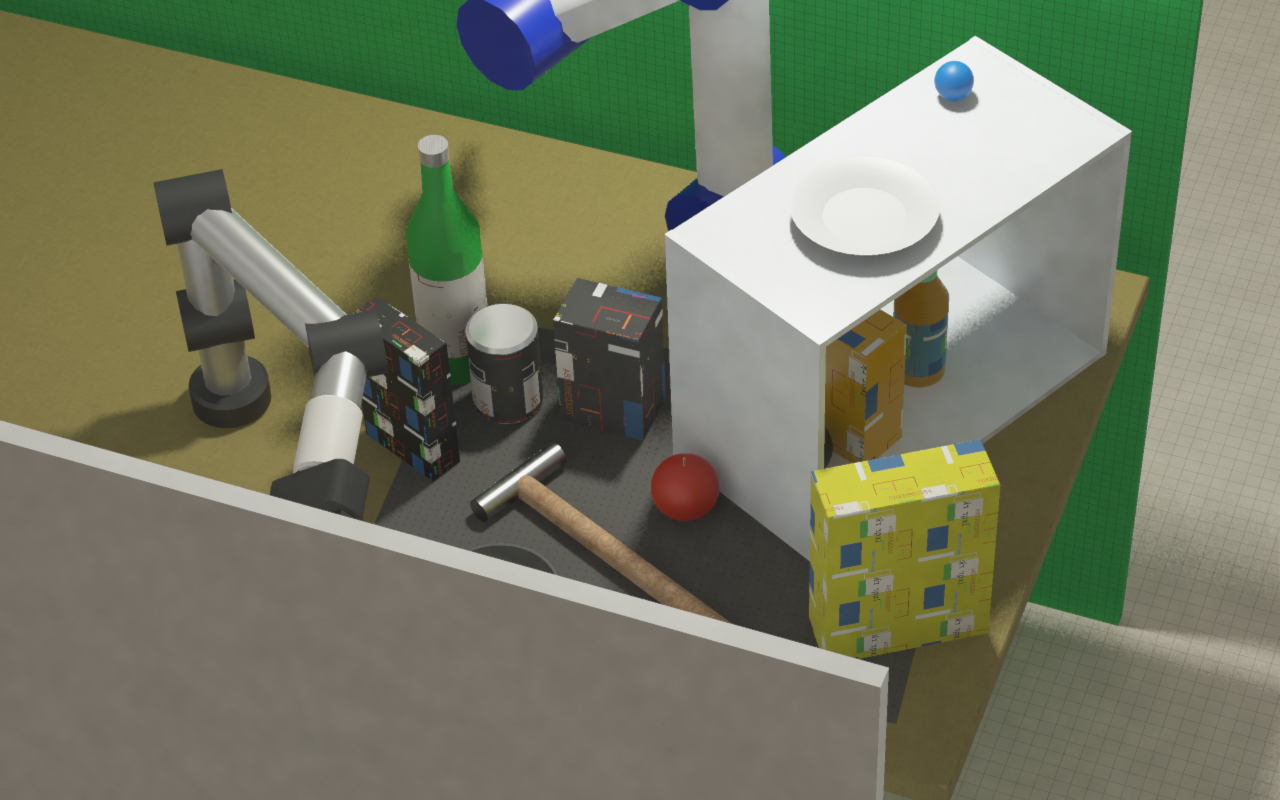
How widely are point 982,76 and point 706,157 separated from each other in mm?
299

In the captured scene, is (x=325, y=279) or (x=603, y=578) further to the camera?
(x=325, y=279)

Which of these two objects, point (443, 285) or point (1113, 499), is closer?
point (443, 285)

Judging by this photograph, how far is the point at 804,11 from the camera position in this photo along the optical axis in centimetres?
309.3

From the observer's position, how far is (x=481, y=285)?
2971 mm

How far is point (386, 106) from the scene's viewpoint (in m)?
3.368

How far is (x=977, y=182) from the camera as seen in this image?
109.27 inches

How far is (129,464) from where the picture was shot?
2.323 m

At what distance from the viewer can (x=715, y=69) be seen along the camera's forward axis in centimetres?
288.5

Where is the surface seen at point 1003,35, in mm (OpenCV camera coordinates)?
(382, -383, 3014)

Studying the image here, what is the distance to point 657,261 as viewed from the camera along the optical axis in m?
3.165

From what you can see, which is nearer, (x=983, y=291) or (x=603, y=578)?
(x=603, y=578)

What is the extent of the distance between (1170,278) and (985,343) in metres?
1.056

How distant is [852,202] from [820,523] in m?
0.325

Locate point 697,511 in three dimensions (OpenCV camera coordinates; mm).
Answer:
(57, 111, 2861)

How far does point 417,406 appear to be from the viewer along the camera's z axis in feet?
9.427

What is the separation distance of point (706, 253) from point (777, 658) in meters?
0.652
